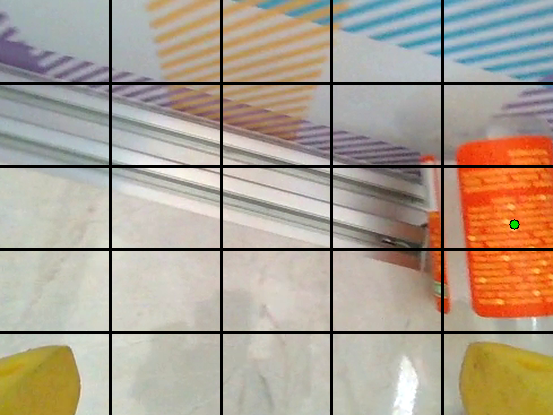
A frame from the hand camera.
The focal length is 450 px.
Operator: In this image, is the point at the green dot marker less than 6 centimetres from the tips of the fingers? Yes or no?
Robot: No.
